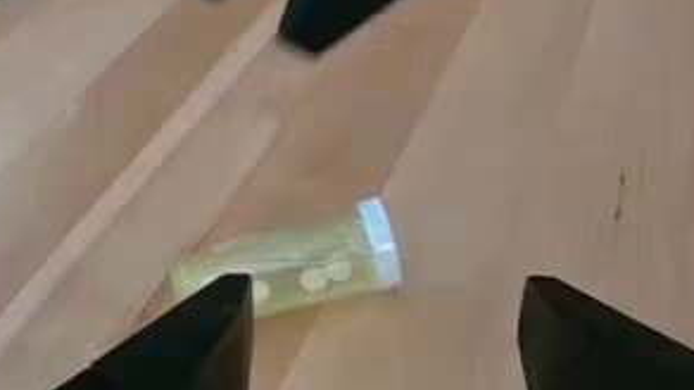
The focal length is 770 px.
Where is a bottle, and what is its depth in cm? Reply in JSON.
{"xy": [293, 265], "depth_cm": 22.6}
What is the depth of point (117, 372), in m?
0.075
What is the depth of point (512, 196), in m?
0.259
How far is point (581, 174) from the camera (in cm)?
26.2
